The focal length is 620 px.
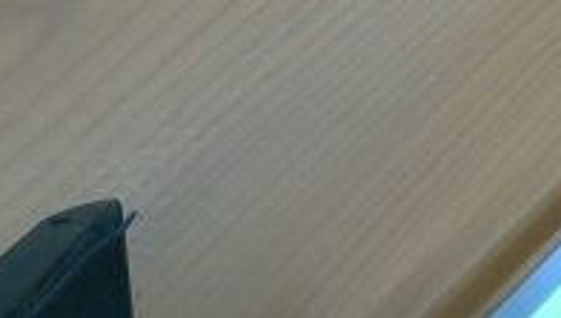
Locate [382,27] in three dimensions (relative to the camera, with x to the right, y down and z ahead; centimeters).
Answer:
(2.6, -3.3, 16.0)

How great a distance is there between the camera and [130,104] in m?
0.15

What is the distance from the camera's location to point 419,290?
135 mm

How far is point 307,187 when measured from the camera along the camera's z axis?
0.471 feet

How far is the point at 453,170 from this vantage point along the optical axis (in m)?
0.14

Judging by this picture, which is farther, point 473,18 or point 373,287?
point 473,18

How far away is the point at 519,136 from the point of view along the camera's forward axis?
5.85 inches

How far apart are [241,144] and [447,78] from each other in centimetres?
5.4

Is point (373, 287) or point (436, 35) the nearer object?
point (373, 287)

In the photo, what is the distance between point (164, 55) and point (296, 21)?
3.4 cm

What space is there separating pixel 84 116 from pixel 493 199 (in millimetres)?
98

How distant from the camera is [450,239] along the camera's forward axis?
5.48 inches

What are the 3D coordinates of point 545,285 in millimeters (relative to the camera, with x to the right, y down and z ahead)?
(59, 28, 135)

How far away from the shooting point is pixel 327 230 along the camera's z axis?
0.459ft

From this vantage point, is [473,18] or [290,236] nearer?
[290,236]

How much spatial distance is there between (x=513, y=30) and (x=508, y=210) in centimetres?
4.9

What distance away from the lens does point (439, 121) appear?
15.0 cm

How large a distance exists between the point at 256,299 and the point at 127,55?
0.223 ft

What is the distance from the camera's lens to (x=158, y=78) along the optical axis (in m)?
0.15

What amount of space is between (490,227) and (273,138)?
2.14 inches

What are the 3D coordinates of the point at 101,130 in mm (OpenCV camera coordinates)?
(-42, -7, 149)
